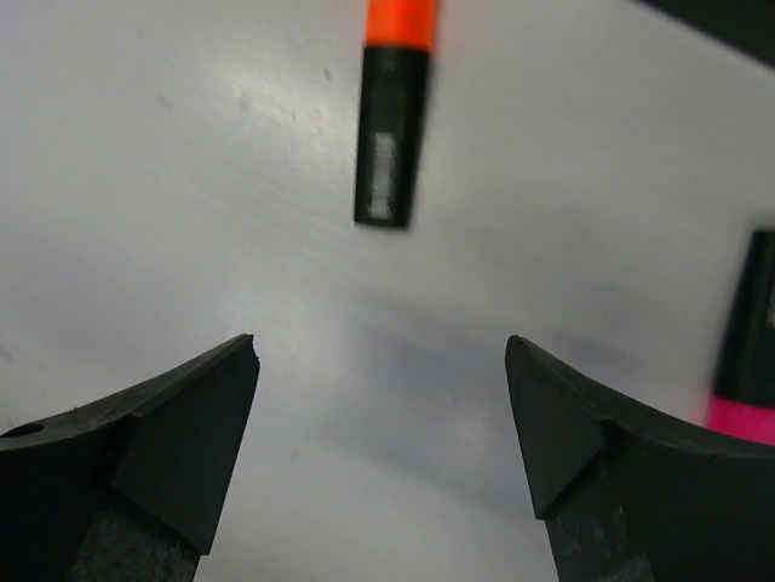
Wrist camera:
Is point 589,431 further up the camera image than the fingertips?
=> Nope.
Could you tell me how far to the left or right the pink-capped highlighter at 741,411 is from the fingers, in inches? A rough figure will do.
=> 6 inches right to line up with the pink-capped highlighter at 741,411.
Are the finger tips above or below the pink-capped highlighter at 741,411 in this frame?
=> In the frame, the finger tips are above the pink-capped highlighter at 741,411.
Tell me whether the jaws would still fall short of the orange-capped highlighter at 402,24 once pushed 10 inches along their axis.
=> Nope
